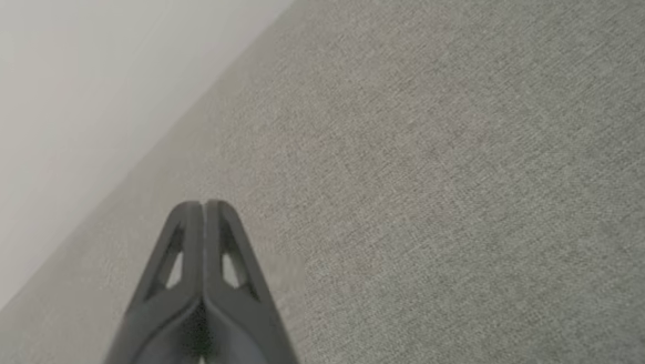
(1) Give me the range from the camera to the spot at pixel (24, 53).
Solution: Close to 21.6 inches.
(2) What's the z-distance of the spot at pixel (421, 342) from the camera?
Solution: Approximately 8.1 inches.
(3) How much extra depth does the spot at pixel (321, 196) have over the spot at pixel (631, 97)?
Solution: Looks like 2.9 inches.
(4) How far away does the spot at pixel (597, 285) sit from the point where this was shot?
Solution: Maybe 7.1 inches.
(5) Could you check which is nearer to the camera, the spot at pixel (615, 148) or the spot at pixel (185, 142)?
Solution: That would be the spot at pixel (615, 148).
